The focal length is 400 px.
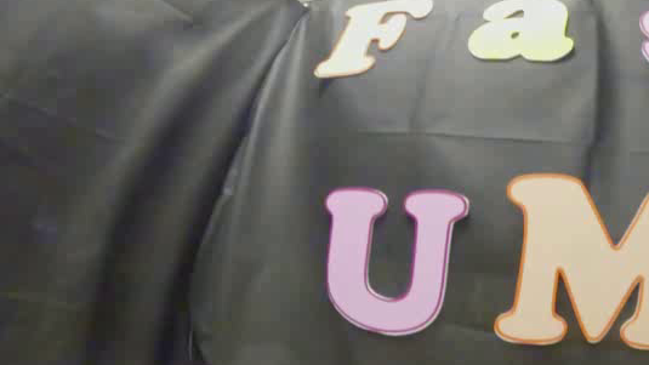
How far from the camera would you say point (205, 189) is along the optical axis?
99.3cm

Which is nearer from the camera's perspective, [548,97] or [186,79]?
[548,97]

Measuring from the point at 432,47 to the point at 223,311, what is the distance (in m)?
0.833

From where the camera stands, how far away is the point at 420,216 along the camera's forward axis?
670mm

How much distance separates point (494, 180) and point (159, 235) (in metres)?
0.755

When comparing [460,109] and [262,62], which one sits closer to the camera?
[460,109]

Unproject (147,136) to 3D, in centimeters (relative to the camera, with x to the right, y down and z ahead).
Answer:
(-44.7, -14.4, 90.3)

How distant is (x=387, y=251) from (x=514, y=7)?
27.33 inches

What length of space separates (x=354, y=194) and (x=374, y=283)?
202 mm

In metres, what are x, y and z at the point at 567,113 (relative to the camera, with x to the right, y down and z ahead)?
(0.402, -0.155, 0.588)

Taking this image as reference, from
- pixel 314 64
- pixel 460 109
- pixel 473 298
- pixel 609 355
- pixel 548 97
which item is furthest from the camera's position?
pixel 314 64

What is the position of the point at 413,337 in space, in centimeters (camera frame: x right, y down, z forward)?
(13.7, 29.6, 60.5)

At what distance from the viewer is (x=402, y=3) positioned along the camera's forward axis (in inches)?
39.11

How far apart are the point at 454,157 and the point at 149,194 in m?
0.695

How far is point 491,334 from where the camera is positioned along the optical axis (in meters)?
0.525

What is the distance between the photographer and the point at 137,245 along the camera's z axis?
86.3cm

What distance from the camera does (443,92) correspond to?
76.3cm

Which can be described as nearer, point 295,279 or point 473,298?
point 473,298

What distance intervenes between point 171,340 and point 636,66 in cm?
123.8

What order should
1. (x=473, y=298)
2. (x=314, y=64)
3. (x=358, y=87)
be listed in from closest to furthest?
(x=473, y=298), (x=358, y=87), (x=314, y=64)

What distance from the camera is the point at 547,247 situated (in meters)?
0.516

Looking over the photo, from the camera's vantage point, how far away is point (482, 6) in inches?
32.91

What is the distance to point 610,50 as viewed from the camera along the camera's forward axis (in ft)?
1.946
